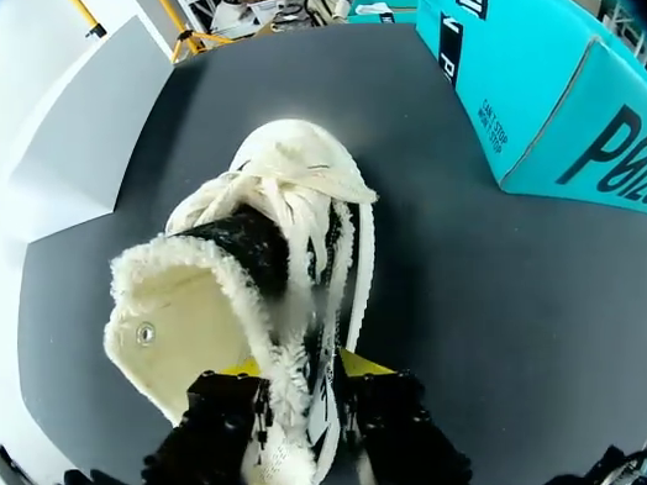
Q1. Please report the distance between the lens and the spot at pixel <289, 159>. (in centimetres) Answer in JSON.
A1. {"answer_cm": 11.5}

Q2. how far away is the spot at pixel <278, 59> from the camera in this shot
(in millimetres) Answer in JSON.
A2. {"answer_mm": 269}

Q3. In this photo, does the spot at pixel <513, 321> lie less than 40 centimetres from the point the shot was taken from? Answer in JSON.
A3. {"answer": true}

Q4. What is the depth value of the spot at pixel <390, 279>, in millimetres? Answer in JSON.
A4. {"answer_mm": 166}

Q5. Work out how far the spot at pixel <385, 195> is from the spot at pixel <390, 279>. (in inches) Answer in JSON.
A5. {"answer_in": 2.4}

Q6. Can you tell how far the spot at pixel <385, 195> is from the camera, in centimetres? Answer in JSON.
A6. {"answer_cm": 18.5}

